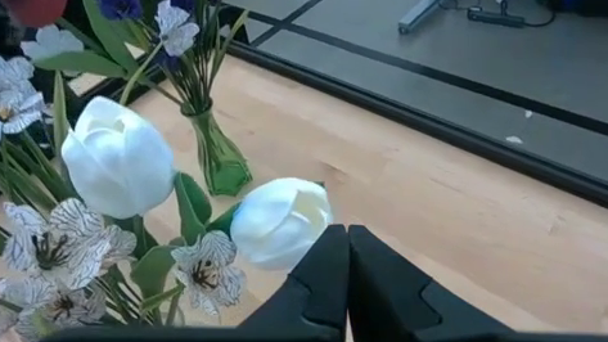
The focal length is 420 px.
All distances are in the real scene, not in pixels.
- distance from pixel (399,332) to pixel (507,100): 199.0 centimeters
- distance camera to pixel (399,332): 6.2 centimeters
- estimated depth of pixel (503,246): 43.3 centimeters
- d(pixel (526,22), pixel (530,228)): 213.4 centimeters
